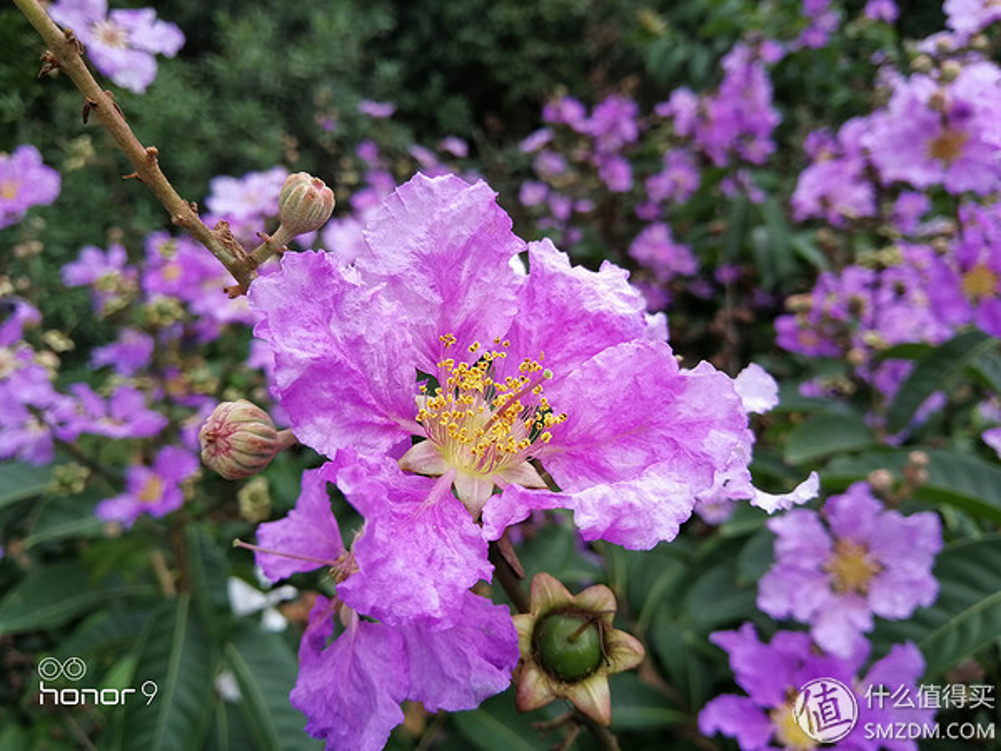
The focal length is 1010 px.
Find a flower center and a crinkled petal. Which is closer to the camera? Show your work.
Flower center: at (482, 423), depth ≈ 15.3 cm
Crinkled petal: at (336, 356), depth ≈ 13.2 cm
Compare the depths: 13.2 < 15.3
Closer: crinkled petal
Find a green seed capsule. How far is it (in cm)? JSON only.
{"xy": [568, 646], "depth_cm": 13.5}
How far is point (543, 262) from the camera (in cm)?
14.3
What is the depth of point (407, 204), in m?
0.14
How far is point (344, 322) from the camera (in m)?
0.13
